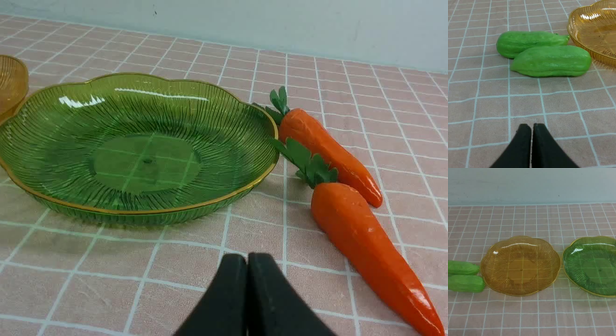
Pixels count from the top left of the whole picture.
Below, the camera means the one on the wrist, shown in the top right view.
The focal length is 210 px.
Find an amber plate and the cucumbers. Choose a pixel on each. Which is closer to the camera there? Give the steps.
Amber plate: pixel (610, 59), depth ≈ 31.8 cm
Cucumbers: pixel (530, 42), depth ≈ 35.4 cm
Comparison: 31.8 < 35.4
Answer: amber plate
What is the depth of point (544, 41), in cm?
35.3
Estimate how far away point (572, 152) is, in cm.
24.1
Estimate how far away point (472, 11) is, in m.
0.54
